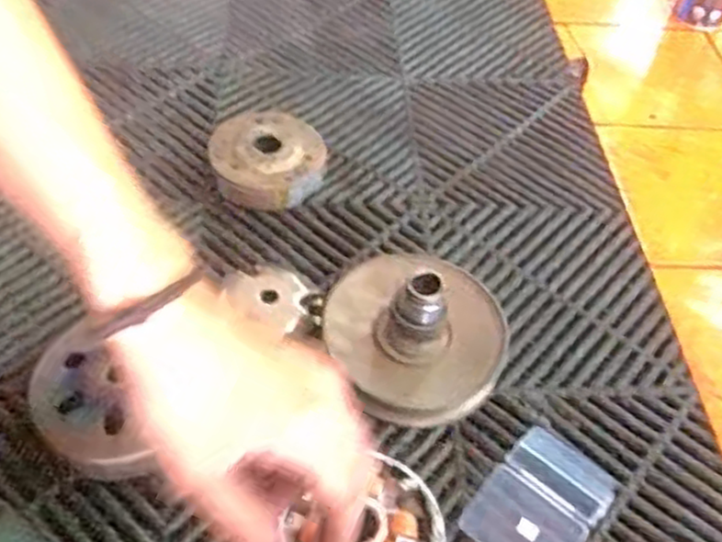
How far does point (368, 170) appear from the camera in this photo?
72.0 cm

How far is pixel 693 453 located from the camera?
1.812 ft

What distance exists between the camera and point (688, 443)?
557 mm

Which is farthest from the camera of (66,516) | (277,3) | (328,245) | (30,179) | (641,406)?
(277,3)

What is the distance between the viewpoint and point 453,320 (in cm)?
57.7

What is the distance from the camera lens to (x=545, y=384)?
576 mm

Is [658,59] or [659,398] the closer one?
[659,398]

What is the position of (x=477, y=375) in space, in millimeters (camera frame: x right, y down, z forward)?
(87, 78, 550)

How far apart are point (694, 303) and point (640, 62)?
40.8cm

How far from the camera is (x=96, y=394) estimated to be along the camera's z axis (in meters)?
0.49

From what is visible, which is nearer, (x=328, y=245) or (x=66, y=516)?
(x=66, y=516)

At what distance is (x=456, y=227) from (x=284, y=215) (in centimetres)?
15.8

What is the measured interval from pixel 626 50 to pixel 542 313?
0.48 m

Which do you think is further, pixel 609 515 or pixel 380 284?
pixel 380 284

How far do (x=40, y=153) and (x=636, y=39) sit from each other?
0.83 metres

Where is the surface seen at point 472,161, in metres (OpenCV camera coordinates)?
(0.112, -0.110, 0.738)

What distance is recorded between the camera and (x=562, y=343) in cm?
61.0

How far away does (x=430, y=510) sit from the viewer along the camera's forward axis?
1.594 feet

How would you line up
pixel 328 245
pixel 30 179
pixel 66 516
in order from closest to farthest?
pixel 30 179
pixel 66 516
pixel 328 245

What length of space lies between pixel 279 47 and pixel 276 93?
9.7cm

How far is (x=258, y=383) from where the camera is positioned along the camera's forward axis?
1.064 feet

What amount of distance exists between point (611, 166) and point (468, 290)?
0.888 feet

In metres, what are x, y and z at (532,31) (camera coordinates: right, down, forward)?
(0.212, -0.296, 0.910)
